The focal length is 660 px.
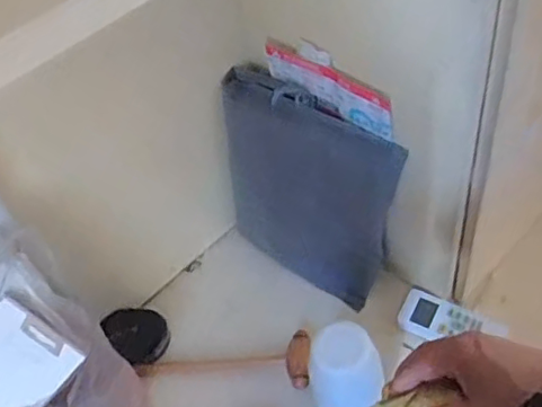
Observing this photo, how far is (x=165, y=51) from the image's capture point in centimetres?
79.4

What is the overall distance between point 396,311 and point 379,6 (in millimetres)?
432

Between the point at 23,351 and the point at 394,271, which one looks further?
the point at 394,271

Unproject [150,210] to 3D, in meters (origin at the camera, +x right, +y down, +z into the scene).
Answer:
(-0.160, 0.009, 0.896)

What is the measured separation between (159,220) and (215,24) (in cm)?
28.1

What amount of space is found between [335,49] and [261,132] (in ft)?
0.465

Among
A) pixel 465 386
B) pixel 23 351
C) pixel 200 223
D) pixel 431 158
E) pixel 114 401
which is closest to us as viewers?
pixel 465 386

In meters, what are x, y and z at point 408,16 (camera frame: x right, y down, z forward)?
(0.117, -0.159, 0.551)

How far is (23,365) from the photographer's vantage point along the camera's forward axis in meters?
0.616

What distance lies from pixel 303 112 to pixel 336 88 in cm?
5.4

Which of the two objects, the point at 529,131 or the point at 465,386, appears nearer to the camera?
the point at 465,386

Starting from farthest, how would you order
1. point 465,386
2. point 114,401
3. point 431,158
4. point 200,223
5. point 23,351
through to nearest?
point 200,223 → point 114,401 → point 431,158 → point 23,351 → point 465,386

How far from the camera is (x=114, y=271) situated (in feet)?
2.896

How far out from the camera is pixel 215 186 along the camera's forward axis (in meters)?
0.916

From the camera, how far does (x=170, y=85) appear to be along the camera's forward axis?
0.824 m

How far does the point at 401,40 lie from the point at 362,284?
1.191ft

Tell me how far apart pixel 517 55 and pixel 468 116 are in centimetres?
7.9

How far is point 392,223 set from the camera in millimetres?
777

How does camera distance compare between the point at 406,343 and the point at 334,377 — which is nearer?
the point at 334,377

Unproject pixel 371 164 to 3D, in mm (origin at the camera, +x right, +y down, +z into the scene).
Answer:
(111, -44, 727)

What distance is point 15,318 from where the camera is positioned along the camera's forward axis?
611 mm

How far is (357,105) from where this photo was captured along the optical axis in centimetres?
69.4

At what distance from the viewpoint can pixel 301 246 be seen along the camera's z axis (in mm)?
848
